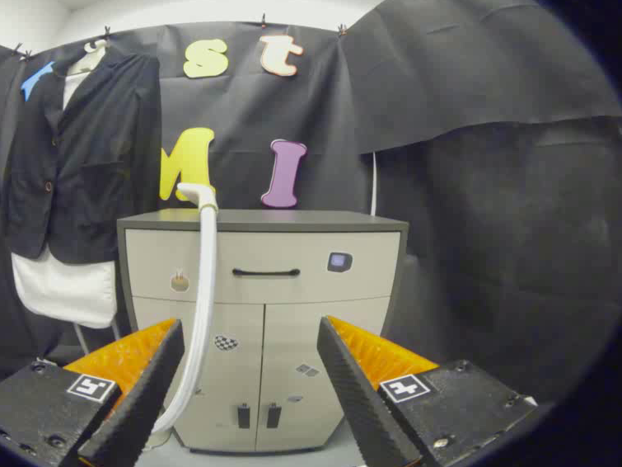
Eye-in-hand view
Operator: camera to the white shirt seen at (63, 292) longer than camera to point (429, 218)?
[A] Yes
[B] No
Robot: B
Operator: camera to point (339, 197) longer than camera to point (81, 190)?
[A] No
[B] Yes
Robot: B
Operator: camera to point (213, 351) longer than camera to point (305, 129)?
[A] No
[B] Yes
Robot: A
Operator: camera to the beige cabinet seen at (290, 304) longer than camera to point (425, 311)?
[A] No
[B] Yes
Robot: A
